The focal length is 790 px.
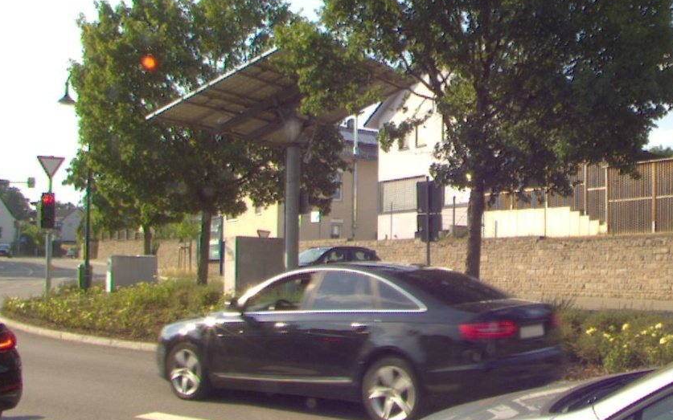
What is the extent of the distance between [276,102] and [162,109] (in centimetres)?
440

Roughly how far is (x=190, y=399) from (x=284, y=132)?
404 inches

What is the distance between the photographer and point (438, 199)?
15.0 meters

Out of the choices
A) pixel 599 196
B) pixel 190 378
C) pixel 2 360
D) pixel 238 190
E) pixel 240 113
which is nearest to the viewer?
pixel 2 360

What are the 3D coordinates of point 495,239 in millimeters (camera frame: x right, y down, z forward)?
(6272, 1094, 30369)

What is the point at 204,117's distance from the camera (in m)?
16.6

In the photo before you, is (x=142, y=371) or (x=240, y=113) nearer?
(x=142, y=371)

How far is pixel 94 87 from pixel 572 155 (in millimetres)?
11951

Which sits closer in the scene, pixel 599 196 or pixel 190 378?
pixel 190 378

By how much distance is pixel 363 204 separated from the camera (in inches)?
2345

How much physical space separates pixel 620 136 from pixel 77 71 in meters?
14.1

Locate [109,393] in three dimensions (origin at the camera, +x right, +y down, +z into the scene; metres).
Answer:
(-2.50, 2.00, 9.35)

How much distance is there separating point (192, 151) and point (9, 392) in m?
16.0

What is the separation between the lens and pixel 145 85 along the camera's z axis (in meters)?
18.7

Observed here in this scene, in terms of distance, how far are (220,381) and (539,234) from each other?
25200 millimetres

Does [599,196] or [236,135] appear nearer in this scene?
[236,135]

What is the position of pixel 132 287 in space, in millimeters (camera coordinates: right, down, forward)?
(-5556, 2116, 23175)

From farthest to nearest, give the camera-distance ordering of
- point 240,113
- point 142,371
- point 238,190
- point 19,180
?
1. point 19,180
2. point 238,190
3. point 240,113
4. point 142,371

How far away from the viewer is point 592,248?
2622cm

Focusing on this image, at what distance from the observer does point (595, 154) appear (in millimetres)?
11153

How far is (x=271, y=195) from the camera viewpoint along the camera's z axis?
74.0 feet

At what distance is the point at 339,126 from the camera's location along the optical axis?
20.3 metres

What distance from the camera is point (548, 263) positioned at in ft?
91.4
